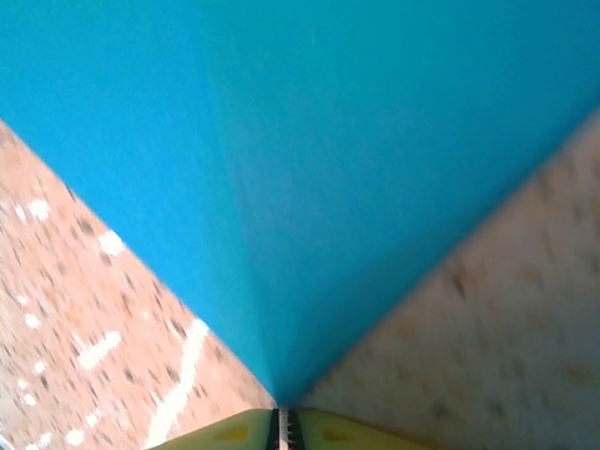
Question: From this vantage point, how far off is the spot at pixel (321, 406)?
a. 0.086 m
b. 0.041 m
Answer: a. 0.086 m

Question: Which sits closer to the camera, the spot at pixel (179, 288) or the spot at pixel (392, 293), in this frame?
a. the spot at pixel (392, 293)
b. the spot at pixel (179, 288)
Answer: a. the spot at pixel (392, 293)

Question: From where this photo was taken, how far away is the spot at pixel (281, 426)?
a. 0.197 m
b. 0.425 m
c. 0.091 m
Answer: c. 0.091 m

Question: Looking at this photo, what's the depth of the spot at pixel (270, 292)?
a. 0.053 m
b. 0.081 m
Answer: b. 0.081 m

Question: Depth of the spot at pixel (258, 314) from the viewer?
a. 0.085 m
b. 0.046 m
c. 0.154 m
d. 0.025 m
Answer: a. 0.085 m

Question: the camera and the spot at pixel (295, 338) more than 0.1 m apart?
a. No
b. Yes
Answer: a. No

